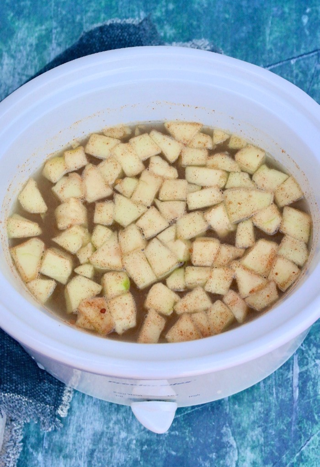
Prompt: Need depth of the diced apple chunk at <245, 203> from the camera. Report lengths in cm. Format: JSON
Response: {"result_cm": 64.3}

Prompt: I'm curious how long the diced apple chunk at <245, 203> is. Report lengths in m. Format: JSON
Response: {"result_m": 0.041}

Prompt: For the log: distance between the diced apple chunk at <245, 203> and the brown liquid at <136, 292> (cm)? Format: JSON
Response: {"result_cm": 12.1}

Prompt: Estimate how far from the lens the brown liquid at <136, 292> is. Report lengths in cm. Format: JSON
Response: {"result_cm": 61.9}

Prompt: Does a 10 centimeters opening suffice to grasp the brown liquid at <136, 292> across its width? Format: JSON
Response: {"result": false}

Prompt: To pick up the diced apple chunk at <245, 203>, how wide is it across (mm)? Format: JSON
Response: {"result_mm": 25}

